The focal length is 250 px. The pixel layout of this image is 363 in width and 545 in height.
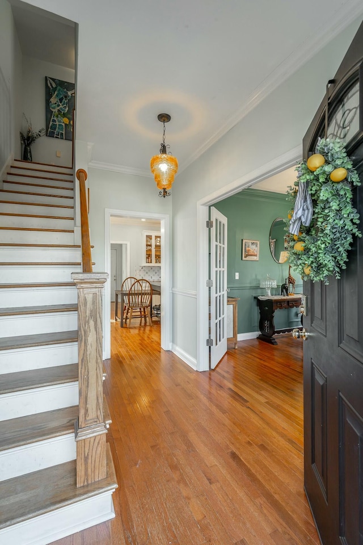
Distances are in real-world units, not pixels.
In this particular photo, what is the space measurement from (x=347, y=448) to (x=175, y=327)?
3129mm

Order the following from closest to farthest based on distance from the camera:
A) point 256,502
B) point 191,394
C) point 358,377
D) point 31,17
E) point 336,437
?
point 358,377, point 336,437, point 256,502, point 191,394, point 31,17

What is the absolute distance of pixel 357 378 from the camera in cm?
84

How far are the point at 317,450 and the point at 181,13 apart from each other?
8.32 ft

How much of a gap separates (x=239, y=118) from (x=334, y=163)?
6.21 ft

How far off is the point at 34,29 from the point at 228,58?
147 inches

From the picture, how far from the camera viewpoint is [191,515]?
4.26 ft

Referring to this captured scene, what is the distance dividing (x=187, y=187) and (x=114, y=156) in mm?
1067

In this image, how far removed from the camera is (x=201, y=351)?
3.20 metres

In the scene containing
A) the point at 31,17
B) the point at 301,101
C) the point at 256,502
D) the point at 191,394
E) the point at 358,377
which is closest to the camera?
the point at 358,377

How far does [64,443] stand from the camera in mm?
1334

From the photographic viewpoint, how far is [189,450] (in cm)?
177

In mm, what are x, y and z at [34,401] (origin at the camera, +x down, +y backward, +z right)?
(729, -1420, -833)

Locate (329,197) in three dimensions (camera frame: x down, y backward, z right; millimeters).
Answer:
(-264, -877, 518)

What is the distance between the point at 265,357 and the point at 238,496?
243 cm

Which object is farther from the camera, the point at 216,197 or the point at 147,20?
the point at 216,197

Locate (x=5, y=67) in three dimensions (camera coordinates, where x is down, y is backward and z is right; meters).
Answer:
(-2.64, -3.21, -2.26)

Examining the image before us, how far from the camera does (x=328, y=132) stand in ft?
3.48

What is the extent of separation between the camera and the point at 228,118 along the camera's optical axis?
2.48 meters

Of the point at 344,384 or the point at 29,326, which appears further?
the point at 29,326

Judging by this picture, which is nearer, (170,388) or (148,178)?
(170,388)

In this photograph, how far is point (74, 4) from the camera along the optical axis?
1474mm

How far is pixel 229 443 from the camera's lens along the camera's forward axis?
6.01 ft
